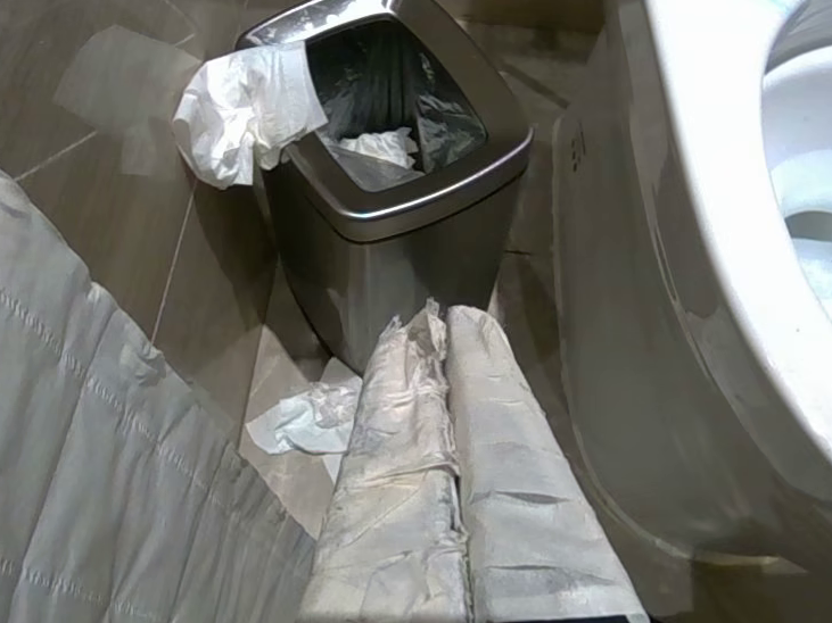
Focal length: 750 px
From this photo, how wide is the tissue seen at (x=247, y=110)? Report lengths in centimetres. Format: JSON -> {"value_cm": 10.4}
